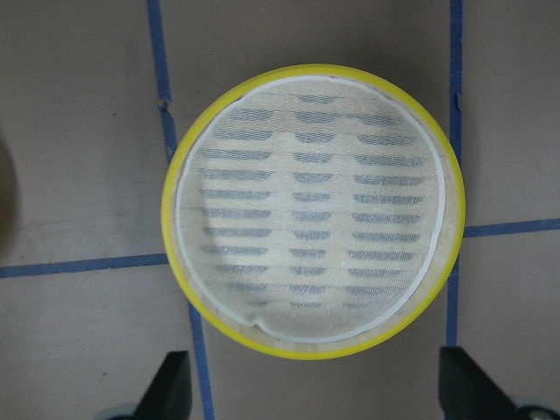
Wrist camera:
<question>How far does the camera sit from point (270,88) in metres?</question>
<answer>Around 0.305 m.</answer>
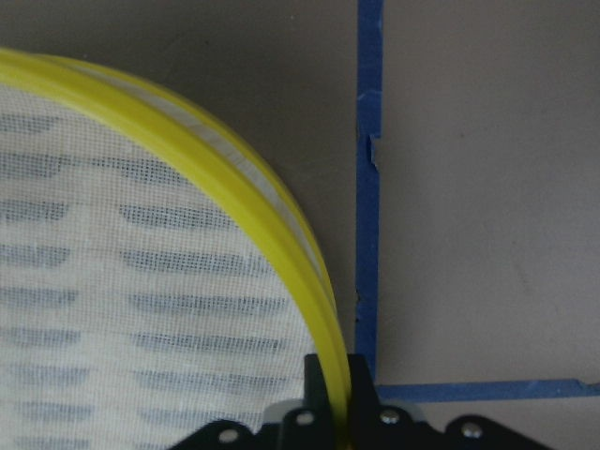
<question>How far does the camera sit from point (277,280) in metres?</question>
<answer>Around 0.151 m.</answer>
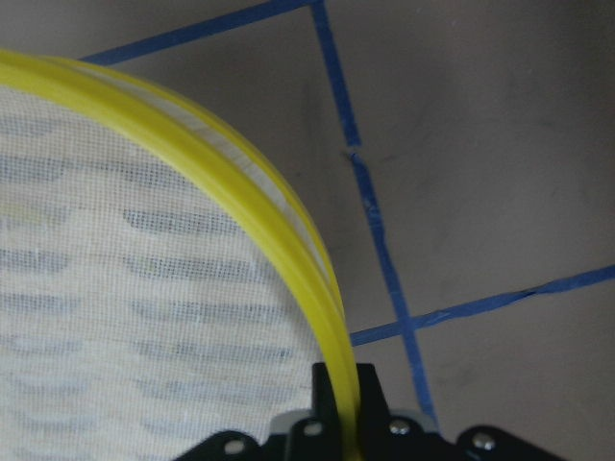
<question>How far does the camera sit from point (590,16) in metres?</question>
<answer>Around 0.289 m.</answer>
